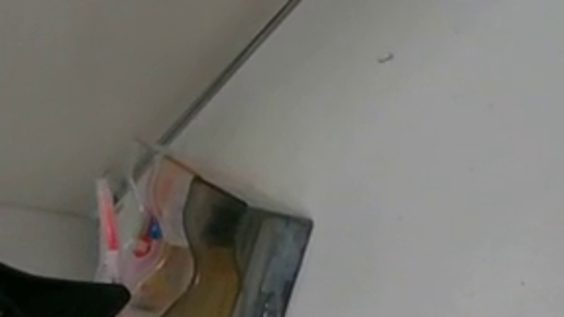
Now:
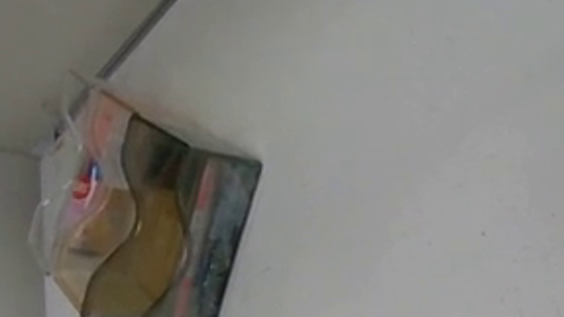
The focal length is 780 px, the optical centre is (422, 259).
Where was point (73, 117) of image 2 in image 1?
[136, 180]
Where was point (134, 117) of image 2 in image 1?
[196, 179]
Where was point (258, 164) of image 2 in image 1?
[309, 222]
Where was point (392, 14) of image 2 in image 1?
[436, 83]
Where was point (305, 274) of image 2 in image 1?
out of view
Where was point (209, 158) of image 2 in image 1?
[265, 217]
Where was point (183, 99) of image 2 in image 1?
[239, 163]
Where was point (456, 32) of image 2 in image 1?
[496, 98]
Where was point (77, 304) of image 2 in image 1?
out of view
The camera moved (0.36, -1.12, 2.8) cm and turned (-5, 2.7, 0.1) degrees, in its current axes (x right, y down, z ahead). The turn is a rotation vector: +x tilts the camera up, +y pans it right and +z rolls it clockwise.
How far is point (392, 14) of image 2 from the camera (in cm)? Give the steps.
In image 1: (436, 83)
Lens distortion: small
With the camera's turn undone = (436, 83) rotated by (5, -2.7, -0.1) degrees = (399, 10)
Shift in x = 399 - 392 = 7 px, too small to triangulate
Depth ≈ 45.7 cm
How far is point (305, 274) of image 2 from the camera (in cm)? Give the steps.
In image 1: out of view, so can't triangulate
Depth ≈ 49.3 cm
